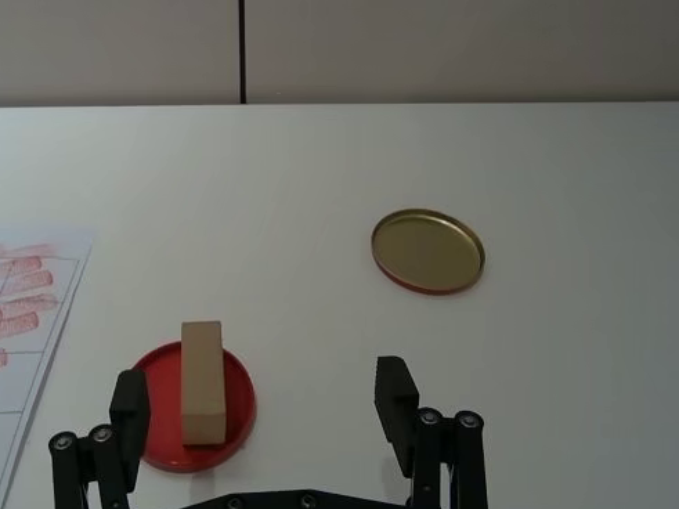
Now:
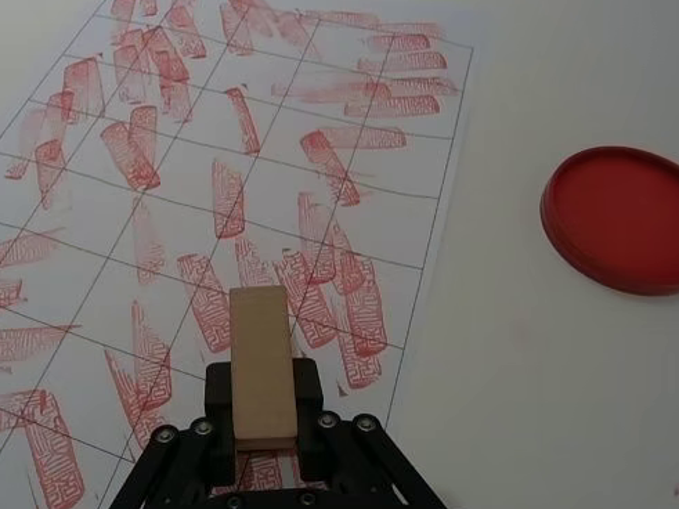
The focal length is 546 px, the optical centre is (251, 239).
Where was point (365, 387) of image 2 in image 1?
out of view
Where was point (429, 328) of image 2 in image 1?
out of view
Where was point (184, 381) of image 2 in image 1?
out of view
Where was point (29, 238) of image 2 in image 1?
out of view
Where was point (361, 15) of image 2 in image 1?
out of view
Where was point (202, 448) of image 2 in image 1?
on the gripper
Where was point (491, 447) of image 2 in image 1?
out of view
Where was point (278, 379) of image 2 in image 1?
out of view
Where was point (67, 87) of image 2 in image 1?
out of view
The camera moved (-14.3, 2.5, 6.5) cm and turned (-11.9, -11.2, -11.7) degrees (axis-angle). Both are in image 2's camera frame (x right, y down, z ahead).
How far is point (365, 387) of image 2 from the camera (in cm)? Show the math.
In image 1: out of view, so can't triangulate
Depth by eye ≈ 18.9 cm
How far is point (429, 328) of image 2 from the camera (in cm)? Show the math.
In image 1: out of view, so can't triangulate
Depth by eye ≈ 20.0 cm
